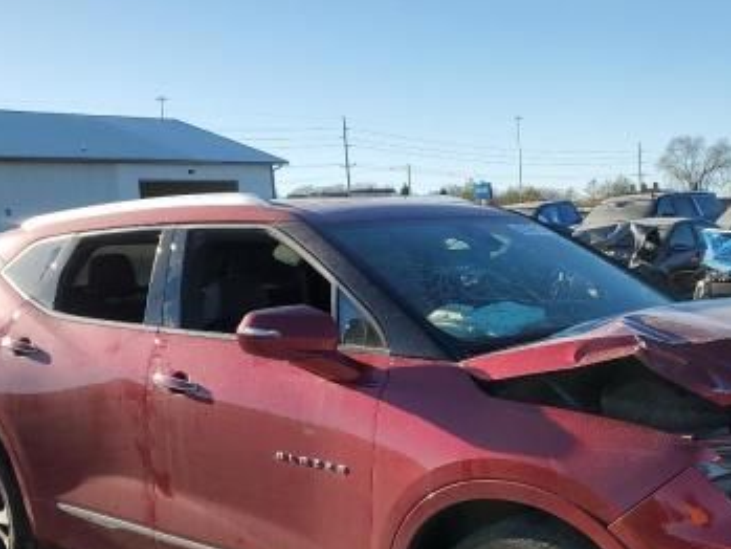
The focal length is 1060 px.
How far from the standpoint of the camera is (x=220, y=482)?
377 cm

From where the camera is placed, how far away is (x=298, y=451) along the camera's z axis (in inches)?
137

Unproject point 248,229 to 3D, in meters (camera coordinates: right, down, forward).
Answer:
(-0.44, -0.17, 4.10)

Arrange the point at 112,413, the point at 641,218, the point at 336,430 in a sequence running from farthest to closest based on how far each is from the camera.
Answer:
the point at 641,218 > the point at 112,413 > the point at 336,430

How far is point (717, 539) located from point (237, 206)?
232cm

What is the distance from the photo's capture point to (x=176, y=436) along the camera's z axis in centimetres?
394

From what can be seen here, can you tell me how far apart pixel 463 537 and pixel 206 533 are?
113cm

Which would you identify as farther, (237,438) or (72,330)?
(72,330)

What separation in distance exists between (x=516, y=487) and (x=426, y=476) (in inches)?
12.6

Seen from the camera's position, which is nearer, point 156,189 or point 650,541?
point 650,541

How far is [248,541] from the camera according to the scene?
3.70 meters

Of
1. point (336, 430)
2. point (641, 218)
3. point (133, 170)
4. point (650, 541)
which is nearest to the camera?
point (650, 541)

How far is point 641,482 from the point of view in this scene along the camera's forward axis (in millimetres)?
2654

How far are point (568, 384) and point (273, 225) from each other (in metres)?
1.45

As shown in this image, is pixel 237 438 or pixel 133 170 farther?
pixel 133 170

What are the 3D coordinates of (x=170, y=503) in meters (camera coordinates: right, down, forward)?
(-0.72, 0.86, 3.99)

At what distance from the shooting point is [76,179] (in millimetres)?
50640

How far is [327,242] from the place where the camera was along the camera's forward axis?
380cm

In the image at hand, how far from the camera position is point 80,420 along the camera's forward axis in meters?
4.37

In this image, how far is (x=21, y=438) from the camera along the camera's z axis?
4658 millimetres

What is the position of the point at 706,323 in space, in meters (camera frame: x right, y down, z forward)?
(1.03, 0.15, 3.15)

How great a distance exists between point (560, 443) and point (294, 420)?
1.02 m

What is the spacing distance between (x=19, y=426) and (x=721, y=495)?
3152 mm
